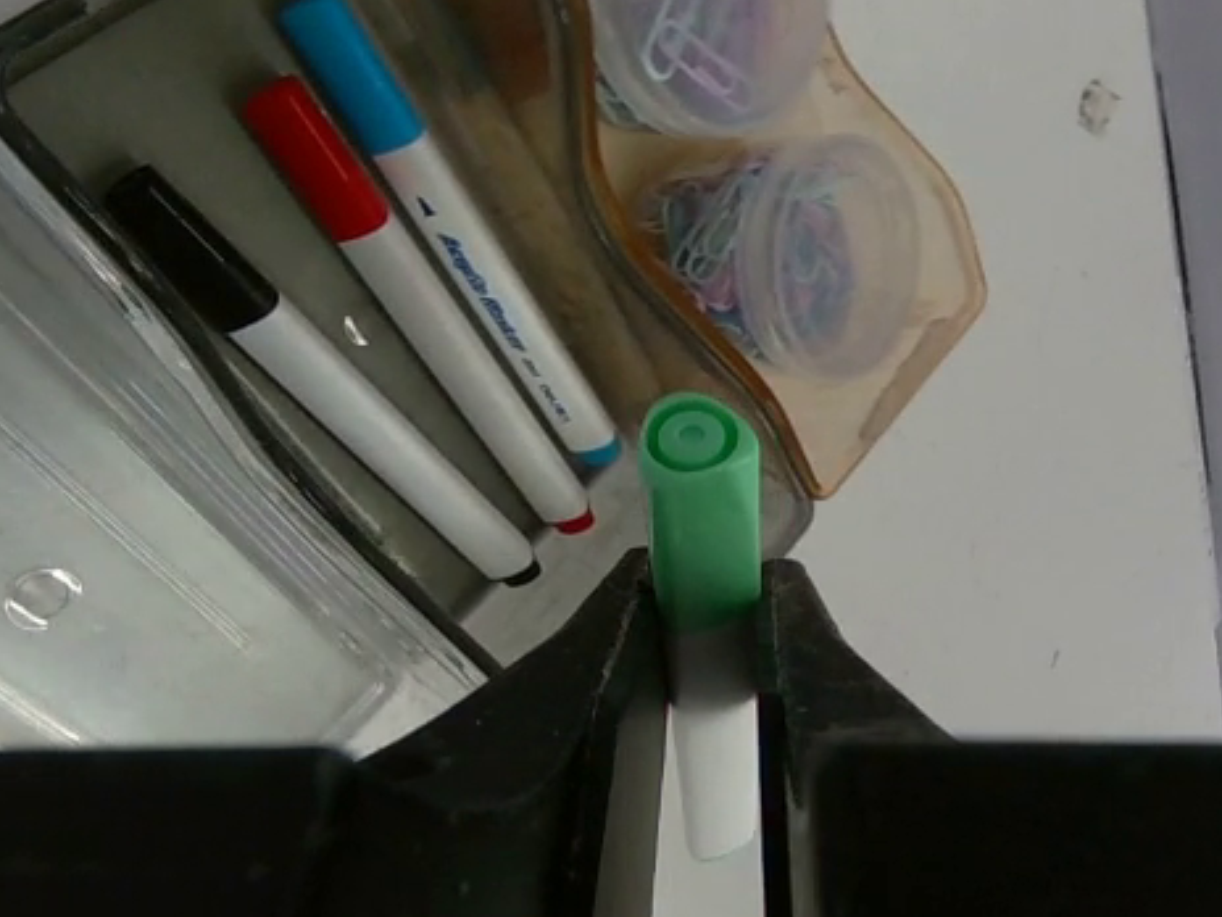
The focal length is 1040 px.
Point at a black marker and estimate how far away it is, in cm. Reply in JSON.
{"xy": [301, 370], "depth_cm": 20.1}
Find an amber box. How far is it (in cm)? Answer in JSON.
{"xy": [941, 320], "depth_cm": 26.7}
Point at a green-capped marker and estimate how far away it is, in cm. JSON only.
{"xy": [704, 525], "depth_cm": 11.3}
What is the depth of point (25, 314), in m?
0.174
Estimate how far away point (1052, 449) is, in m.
0.468
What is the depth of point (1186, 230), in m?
0.555
